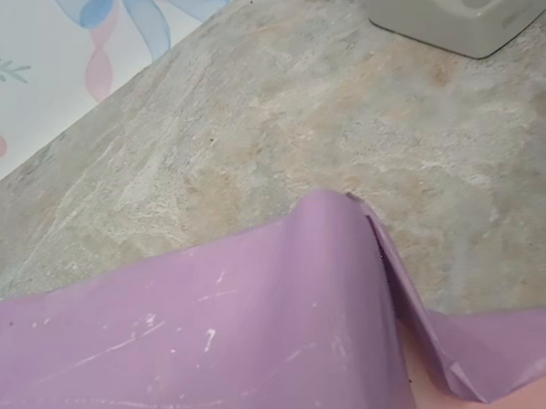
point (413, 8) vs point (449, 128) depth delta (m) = 0.049
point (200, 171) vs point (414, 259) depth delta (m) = 0.129
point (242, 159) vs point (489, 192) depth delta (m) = 0.110
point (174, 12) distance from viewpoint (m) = 0.515
